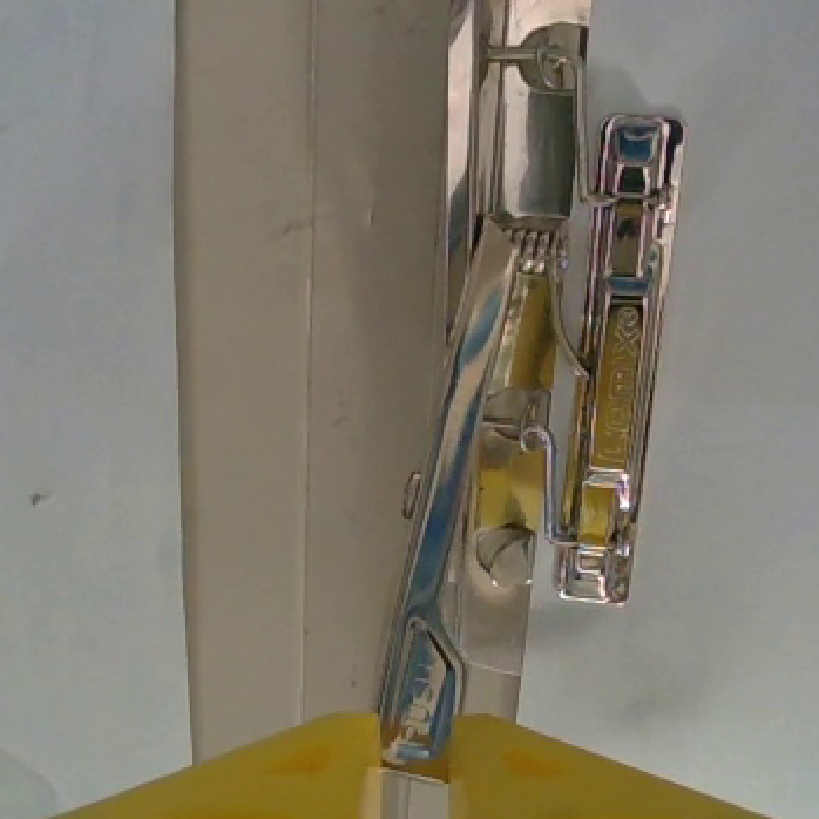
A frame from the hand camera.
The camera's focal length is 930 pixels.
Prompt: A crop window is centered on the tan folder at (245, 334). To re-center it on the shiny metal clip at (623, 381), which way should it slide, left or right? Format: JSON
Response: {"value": "right"}

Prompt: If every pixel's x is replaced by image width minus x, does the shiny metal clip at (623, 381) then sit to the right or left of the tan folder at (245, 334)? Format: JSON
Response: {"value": "left"}

